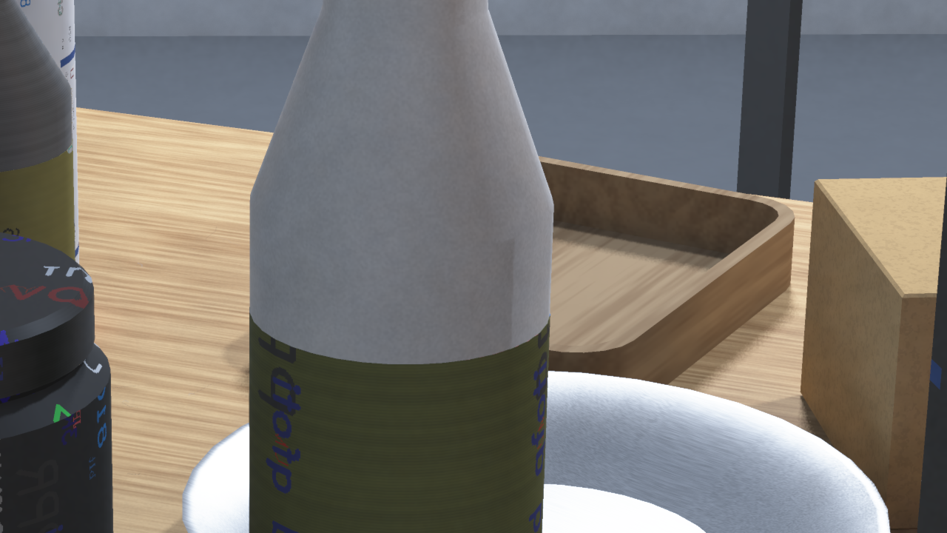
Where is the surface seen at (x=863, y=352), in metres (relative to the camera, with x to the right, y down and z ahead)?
(0.103, 0.023, 0.801)

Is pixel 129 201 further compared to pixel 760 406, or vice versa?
pixel 129 201

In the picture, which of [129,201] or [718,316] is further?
[129,201]

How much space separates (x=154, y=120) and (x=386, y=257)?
0.55 metres

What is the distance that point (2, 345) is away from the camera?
58.3 centimetres

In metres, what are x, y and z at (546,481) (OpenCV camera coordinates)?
(0.019, 0.057, 0.799)

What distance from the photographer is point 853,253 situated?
31.86 inches

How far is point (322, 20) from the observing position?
0.58 m

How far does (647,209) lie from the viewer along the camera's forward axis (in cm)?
98.4

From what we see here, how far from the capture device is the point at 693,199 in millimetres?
975

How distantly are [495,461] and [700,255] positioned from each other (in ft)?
1.28

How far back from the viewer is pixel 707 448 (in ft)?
2.62

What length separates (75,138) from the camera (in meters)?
0.87

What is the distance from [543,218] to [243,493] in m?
0.20

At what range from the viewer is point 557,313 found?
0.92 m

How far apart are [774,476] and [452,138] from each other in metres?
0.24

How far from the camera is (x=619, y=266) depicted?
961mm

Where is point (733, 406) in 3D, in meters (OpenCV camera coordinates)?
(0.069, 0.037, 0.807)

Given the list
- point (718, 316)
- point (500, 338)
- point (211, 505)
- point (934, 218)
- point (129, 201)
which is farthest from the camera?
point (129, 201)

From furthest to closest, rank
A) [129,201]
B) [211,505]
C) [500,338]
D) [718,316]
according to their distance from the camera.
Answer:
1. [129,201]
2. [718,316]
3. [211,505]
4. [500,338]

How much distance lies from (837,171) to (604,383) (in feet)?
9.45

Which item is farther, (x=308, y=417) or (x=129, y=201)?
(x=129, y=201)

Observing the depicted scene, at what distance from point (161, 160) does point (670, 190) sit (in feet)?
0.63
